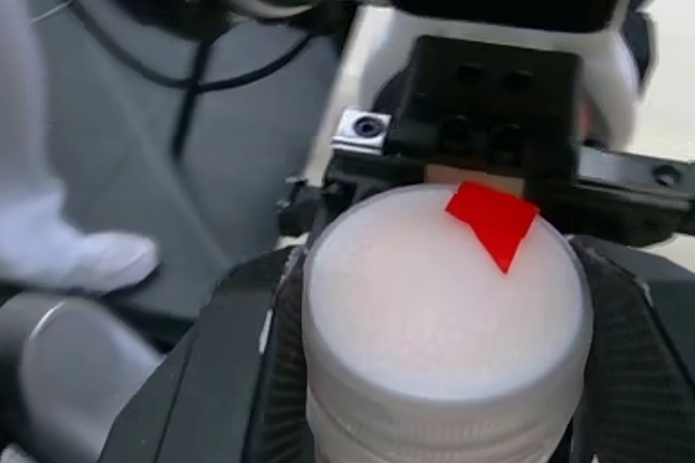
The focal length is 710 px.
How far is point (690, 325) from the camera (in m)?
0.070
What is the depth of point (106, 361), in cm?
43.4
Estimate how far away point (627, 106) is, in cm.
15.5
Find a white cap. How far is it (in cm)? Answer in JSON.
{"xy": [446, 358], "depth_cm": 8.1}
